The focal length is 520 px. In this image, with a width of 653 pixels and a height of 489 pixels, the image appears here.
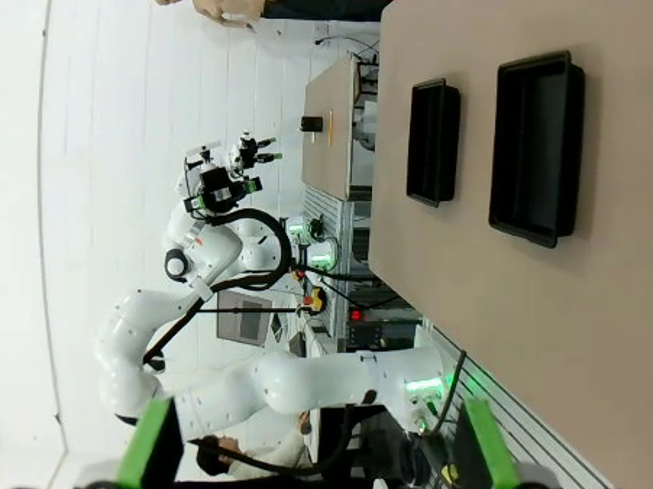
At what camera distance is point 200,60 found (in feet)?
10.444

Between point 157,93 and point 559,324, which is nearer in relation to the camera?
point 559,324

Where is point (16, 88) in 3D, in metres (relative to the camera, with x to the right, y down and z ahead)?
(-1.999, -1.031, 2.841)

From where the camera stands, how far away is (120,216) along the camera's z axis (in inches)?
125.01

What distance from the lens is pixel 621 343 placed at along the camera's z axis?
398mm

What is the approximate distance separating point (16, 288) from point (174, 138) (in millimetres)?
1467

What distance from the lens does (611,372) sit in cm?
40.9

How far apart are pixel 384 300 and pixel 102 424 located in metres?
2.285

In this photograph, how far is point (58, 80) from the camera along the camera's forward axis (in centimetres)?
292.5

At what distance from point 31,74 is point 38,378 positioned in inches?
81.05

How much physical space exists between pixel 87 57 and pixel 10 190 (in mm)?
999

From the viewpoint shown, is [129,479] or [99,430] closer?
[129,479]

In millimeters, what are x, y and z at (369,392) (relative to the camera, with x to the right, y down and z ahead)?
(92, 310, 1053)

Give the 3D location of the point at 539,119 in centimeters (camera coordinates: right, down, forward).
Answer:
(23.5, -13.9, 52.8)

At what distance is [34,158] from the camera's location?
115.98 inches

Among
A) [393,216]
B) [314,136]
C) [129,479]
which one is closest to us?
[129,479]

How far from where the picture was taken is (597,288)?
0.439m

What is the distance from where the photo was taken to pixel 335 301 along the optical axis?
88.28 inches

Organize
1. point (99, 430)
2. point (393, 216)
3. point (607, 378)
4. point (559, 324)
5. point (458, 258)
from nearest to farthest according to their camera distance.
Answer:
point (607, 378) → point (559, 324) → point (458, 258) → point (393, 216) → point (99, 430)

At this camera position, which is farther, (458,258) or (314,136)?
(314,136)

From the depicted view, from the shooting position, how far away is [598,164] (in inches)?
17.23

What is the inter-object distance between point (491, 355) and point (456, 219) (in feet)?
0.706

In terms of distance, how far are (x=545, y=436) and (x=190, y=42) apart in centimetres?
317.6
